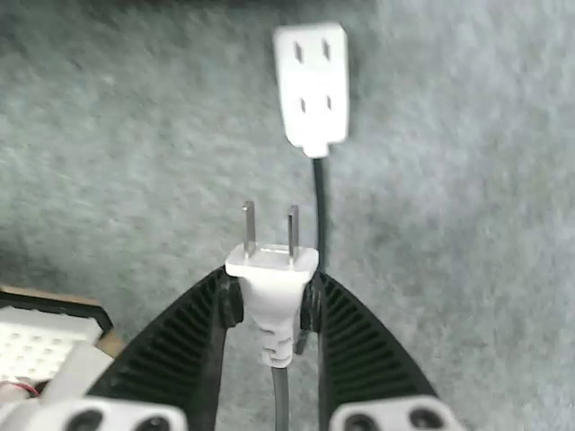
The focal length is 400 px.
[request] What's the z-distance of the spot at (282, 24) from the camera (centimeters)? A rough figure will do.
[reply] 18 cm
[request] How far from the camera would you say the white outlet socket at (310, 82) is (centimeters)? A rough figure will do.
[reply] 18 cm
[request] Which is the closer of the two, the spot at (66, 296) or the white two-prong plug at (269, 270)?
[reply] the white two-prong plug at (269, 270)
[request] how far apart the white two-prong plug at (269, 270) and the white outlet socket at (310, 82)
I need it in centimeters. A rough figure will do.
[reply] 9 cm
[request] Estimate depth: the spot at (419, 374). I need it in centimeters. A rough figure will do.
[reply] 9 cm
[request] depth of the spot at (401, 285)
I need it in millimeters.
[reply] 242 mm
